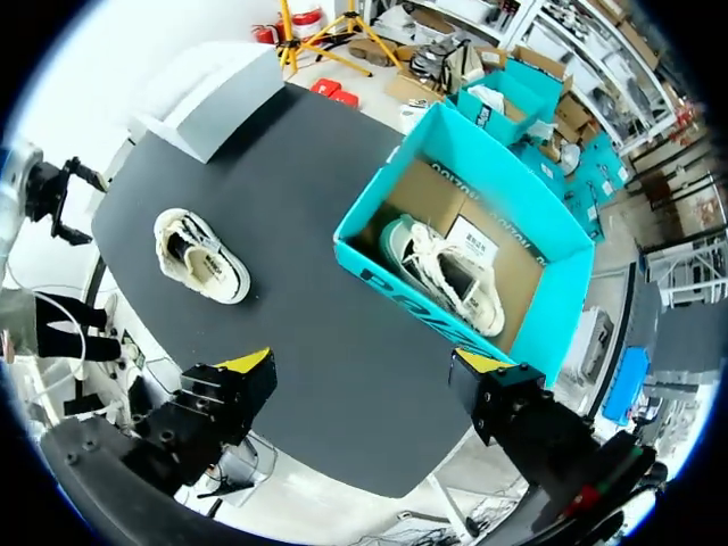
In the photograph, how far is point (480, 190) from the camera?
408mm

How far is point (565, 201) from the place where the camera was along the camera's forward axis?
3.809 ft

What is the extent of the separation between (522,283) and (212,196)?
2.229ft

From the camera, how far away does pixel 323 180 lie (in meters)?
0.429

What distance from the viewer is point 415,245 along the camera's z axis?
14.03 inches

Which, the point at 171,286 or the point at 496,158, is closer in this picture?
the point at 496,158

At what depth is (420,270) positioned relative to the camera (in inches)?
13.68

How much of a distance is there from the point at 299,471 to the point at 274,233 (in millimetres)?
1326

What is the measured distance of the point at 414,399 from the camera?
388 mm

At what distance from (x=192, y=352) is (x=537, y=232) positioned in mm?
724

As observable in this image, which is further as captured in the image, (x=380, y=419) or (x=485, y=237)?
(x=485, y=237)

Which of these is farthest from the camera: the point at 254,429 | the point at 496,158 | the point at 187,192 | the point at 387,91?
the point at 387,91

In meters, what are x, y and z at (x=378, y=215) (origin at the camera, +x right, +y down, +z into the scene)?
(0.024, -0.099, 0.421)

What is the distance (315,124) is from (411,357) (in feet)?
1.682

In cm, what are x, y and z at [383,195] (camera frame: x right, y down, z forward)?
(3.2, -13.0, 39.5)

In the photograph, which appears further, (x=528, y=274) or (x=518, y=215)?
(x=528, y=274)

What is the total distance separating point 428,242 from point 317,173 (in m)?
0.251

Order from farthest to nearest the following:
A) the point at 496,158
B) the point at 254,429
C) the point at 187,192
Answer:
the point at 187,192, the point at 254,429, the point at 496,158

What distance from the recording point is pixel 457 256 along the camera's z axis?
13.20 inches

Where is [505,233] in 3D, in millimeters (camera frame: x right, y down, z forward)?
(299, -79, 442)

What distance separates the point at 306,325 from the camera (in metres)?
0.391

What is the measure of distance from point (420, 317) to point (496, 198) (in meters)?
0.272

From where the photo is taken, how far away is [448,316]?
25.7 centimetres
